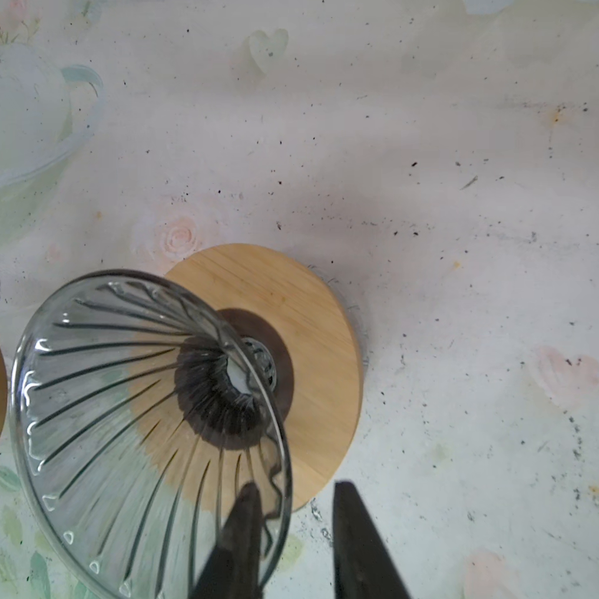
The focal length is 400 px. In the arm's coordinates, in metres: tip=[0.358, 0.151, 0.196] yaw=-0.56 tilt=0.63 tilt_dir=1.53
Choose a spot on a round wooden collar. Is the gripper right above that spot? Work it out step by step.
Round wooden collar: pixel (281, 307)
Spot straight below the gripper: (353, 417)
Gap right in the picture ≈ -0.032 m
Gap up in the picture ≈ 0.043 m
Picture right, in the arm's axes = (cos(yaw), sin(yaw)) = (cos(-0.56), sin(-0.56)) = (0.847, -0.531)
Picture up, in the arm's axes = (-sin(yaw), cos(yaw)) = (0.531, 0.847)
Move = gap right × picture right + gap up × picture up = -0.032 × (0.847, -0.531) + 0.043 × (0.531, 0.847) = (-0.004, 0.053) m
New position = tip + move = (0.358, 0.151) + (-0.004, 0.053) = (0.354, 0.204) m
Length of the move = √((-0.004)² + 0.053²) = 0.053 m
Lined up (within 0.02 m)? 0.053 ≥ 0.02, so no
